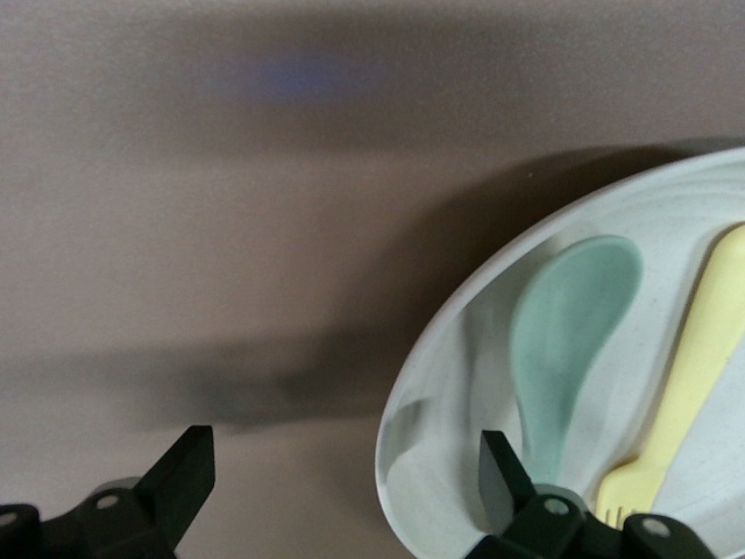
Relative to the camera, the fork sits at a depth of 155 millimetres.
Of the plate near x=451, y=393 and the spoon near x=577, y=297, the manipulator's fingertips sit nearer to the plate.
Aligning the fingers with the fork, as seen in the wrist camera, takes a vertical move of 46 millimetres up.
Centering the tool tip on the fork calls for a sideways translation of 127 millimetres to the right.
